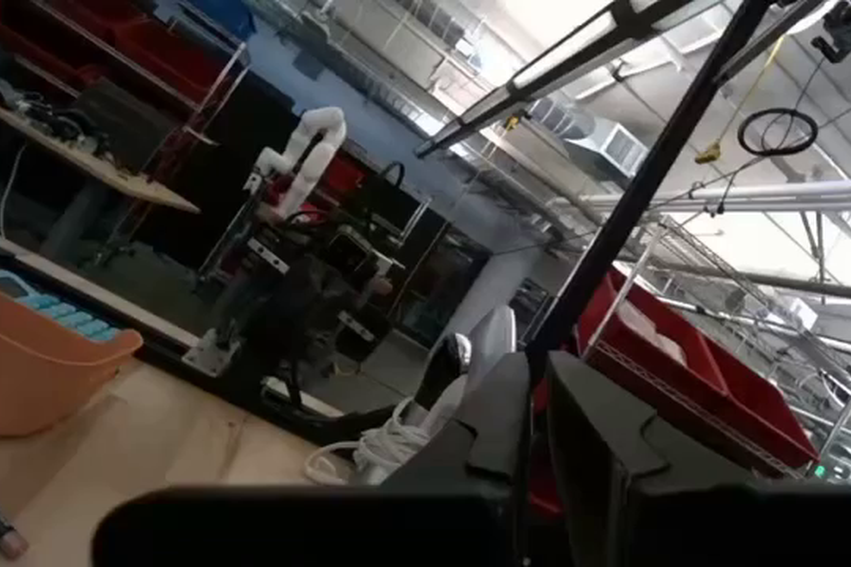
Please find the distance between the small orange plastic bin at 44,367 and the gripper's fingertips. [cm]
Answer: Roughly 44.2 cm
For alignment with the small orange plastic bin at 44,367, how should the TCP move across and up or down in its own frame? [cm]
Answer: 34.5 cm to the left / 13.3 cm down
